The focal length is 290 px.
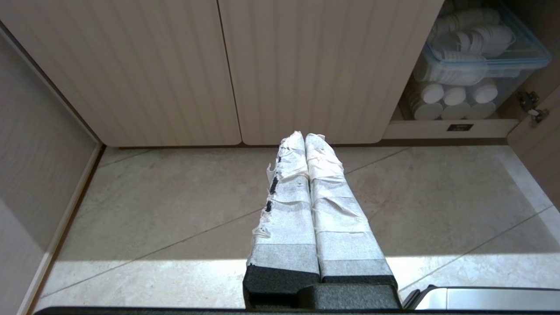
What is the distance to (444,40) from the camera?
803mm

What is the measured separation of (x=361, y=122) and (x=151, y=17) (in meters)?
0.56

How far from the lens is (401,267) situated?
70.8 centimetres

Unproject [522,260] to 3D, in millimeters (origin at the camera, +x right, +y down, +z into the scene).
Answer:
(615, 262, 715)

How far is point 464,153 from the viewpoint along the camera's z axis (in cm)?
91.8

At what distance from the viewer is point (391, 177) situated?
34.11 inches

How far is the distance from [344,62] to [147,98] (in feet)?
1.58

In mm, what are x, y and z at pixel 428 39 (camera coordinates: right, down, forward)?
(424, -335, 812)

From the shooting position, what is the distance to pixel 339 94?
0.71 m

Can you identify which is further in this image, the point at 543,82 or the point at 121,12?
the point at 543,82

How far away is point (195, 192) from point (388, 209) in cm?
55.3

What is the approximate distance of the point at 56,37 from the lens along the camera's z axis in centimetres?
57.6

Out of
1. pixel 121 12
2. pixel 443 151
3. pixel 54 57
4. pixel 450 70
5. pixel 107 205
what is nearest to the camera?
pixel 121 12

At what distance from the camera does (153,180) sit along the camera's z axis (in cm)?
86.3

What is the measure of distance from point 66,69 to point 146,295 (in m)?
0.55

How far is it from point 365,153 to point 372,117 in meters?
0.17

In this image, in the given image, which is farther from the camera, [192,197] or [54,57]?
[192,197]

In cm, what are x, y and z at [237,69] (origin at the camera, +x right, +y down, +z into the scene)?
(-9.5, -19.5, 64.2)

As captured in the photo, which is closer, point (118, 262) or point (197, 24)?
point (197, 24)

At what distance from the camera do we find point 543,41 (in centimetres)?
75.2

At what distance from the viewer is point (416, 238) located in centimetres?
75.3

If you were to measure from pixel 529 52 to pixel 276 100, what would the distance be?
65.8cm

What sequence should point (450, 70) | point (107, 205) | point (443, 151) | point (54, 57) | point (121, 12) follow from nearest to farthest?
point (121, 12), point (54, 57), point (450, 70), point (107, 205), point (443, 151)
